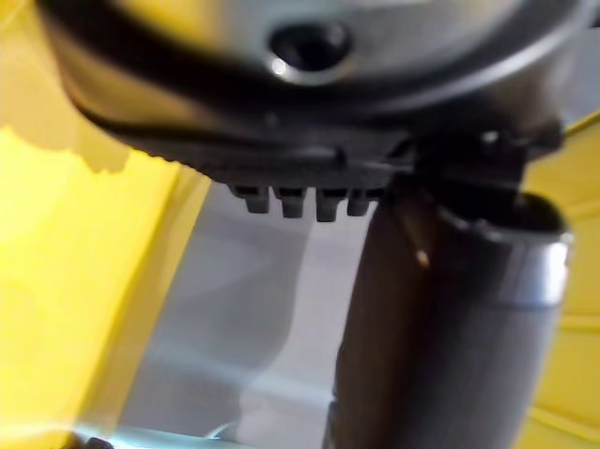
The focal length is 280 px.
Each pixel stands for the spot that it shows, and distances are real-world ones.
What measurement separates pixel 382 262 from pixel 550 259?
0.091 feet

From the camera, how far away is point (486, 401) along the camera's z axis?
0.153 ft

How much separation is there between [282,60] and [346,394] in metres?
0.075

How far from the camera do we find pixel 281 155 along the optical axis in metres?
0.062

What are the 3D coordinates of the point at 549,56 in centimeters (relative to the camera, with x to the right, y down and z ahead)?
(4.3, -2.9, 4.8)

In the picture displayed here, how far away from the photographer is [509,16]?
4.4 cm

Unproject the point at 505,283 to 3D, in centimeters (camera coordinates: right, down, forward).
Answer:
(3.3, 1.0, 4.4)

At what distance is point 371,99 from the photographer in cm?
5.2

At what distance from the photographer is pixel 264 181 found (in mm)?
84

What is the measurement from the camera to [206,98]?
0.053 m

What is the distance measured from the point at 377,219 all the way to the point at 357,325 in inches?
1.02

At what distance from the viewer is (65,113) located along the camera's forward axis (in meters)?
0.166

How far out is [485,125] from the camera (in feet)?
0.177

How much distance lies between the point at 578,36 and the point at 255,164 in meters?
0.065

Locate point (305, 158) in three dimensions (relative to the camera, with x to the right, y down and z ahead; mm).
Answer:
(1, -14, 63)

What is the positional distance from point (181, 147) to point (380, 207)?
4.6 cm

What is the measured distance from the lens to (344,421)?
6.8cm

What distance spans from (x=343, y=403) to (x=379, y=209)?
0.165 feet
